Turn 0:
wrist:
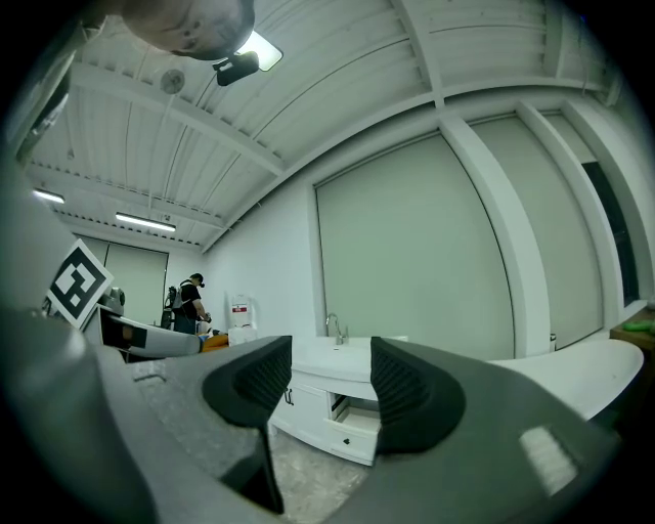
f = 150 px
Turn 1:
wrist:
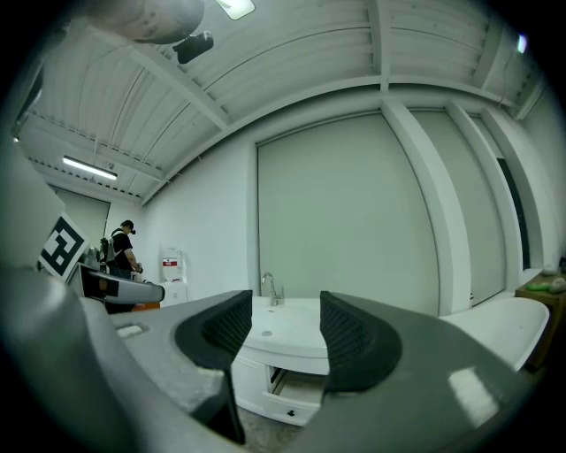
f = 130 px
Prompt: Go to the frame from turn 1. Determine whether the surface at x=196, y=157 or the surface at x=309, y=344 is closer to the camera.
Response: the surface at x=309, y=344

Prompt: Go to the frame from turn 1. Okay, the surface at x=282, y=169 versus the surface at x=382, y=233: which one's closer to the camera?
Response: the surface at x=382, y=233

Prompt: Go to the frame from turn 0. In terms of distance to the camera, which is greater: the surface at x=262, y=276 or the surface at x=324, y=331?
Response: the surface at x=262, y=276

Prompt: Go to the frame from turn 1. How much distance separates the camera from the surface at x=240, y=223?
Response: 122 cm

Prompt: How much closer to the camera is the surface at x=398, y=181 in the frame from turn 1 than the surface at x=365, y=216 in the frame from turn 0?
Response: 52 cm

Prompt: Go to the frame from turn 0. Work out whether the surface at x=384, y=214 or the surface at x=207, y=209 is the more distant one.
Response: the surface at x=207, y=209

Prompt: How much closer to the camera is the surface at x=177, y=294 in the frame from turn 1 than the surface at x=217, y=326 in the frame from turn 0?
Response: 153 cm

